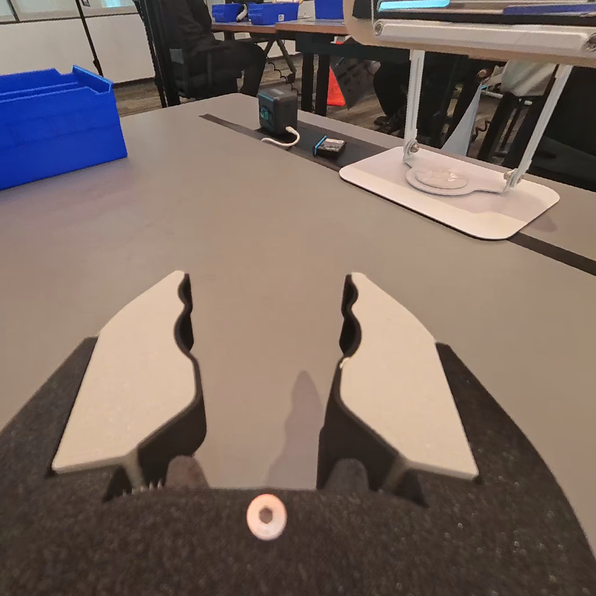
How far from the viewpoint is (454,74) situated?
193.2 cm

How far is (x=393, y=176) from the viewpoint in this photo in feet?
1.452

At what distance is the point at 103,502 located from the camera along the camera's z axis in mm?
51

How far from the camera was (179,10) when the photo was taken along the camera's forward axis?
1.955 m

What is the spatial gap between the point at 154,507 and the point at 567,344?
29.3cm

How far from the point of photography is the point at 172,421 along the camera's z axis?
2.54 inches

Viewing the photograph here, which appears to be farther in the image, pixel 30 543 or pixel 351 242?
pixel 351 242

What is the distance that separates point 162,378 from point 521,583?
73 mm

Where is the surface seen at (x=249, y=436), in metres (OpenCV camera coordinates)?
(-0.031, 0.083, 0.188)

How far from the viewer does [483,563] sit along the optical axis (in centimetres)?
4.8

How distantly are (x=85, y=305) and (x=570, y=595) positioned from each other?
308 mm

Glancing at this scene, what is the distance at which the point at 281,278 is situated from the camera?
291mm

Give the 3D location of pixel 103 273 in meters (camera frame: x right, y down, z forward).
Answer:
(-0.189, -0.023, 0.288)

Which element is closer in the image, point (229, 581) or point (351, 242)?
point (229, 581)

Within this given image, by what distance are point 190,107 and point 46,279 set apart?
588mm

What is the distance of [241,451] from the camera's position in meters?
0.182

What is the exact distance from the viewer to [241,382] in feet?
0.697

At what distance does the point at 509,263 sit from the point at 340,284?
162mm

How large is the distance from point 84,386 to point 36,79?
706 millimetres

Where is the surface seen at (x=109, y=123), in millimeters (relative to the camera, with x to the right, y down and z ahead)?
(-284, -260, 446)
